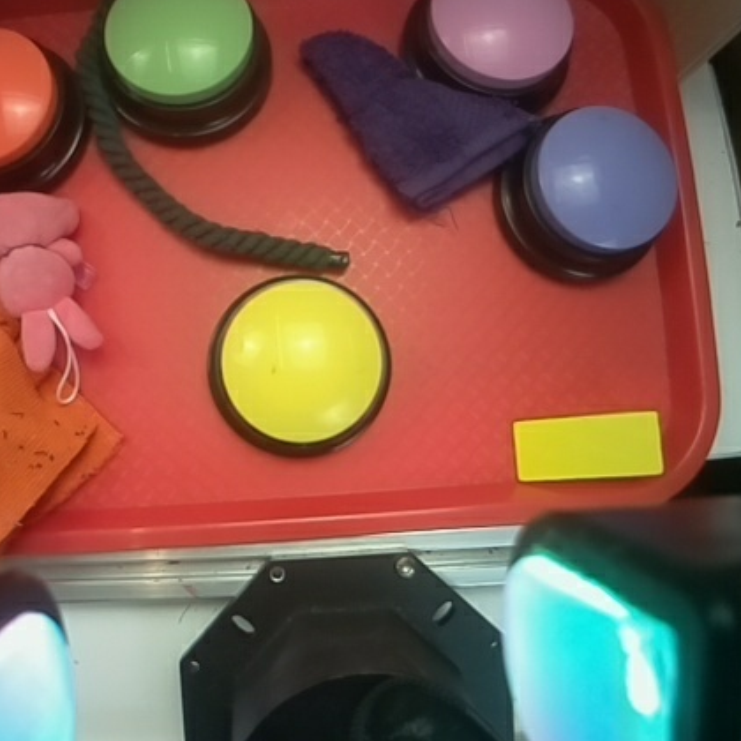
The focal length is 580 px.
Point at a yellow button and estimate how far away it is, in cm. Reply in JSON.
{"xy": [300, 360], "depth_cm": 25.7}
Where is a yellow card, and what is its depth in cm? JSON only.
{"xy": [586, 445], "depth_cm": 28.2}
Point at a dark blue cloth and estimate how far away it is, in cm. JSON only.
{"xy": [420, 126], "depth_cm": 28.0}
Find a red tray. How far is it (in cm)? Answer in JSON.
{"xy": [445, 410], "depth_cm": 29.0}
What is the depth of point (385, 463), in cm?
28.7
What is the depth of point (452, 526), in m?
0.278
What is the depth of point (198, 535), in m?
0.275
